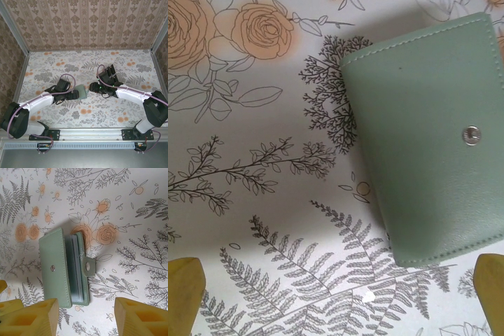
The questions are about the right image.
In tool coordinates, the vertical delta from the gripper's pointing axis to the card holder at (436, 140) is 29 millimetres up.
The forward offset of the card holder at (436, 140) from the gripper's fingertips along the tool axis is 48 millimetres.
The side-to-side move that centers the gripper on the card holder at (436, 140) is 45 millimetres to the right.
